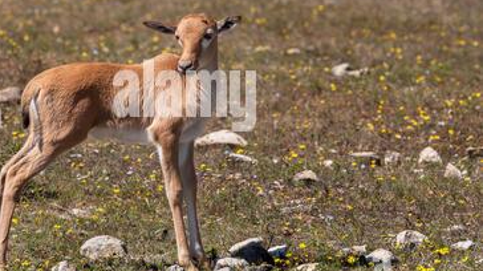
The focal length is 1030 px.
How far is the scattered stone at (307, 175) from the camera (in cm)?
1279.7
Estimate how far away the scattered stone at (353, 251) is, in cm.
1038.3
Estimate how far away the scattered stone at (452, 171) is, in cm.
1319.5
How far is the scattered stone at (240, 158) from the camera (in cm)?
1353.9
